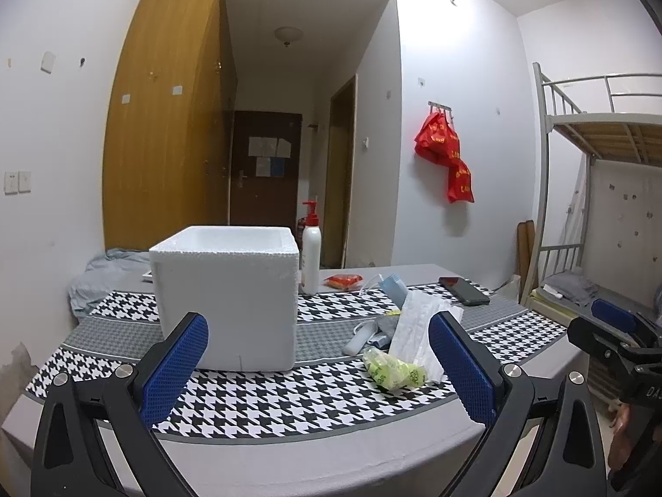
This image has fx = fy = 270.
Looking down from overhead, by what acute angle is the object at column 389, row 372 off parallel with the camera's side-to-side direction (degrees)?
Approx. 42 degrees.
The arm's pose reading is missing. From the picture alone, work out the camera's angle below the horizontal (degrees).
Approx. 14 degrees.
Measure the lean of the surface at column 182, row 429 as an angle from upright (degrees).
Approx. 90 degrees.
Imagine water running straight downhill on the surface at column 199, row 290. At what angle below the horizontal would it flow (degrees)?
Approx. 89 degrees.
